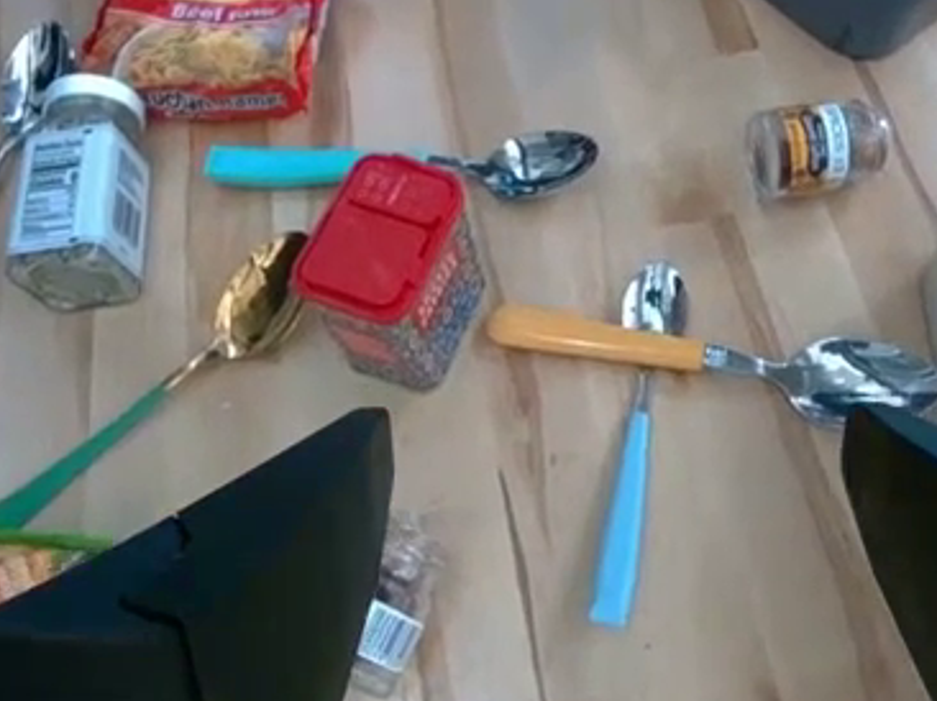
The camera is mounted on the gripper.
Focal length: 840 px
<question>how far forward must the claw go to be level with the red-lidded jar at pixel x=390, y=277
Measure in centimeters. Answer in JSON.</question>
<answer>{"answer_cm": 19.1}</answer>
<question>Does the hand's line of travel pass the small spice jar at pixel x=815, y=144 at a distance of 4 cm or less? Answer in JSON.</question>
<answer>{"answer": false}</answer>
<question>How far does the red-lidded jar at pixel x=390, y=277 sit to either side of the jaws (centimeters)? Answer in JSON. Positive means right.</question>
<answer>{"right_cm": -7.2}</answer>
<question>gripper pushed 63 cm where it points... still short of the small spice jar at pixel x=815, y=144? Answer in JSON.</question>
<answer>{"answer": false}</answer>
